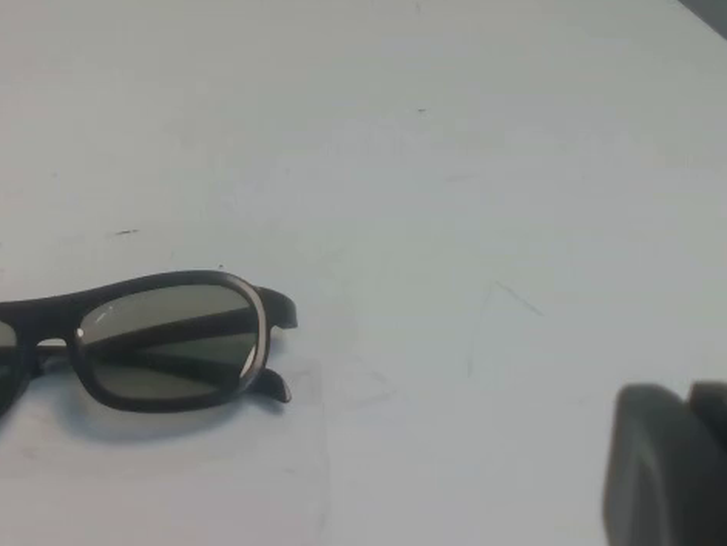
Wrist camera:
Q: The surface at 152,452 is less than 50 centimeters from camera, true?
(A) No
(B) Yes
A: B
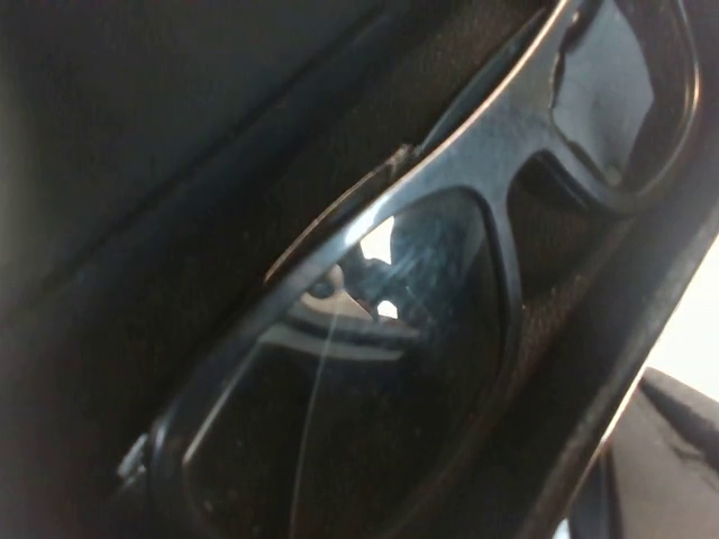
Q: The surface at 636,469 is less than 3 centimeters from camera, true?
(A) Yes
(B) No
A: B
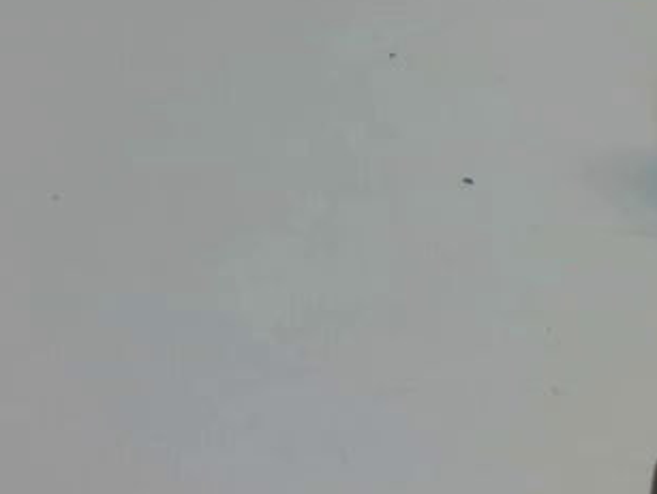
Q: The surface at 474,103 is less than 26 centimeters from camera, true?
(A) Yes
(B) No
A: B
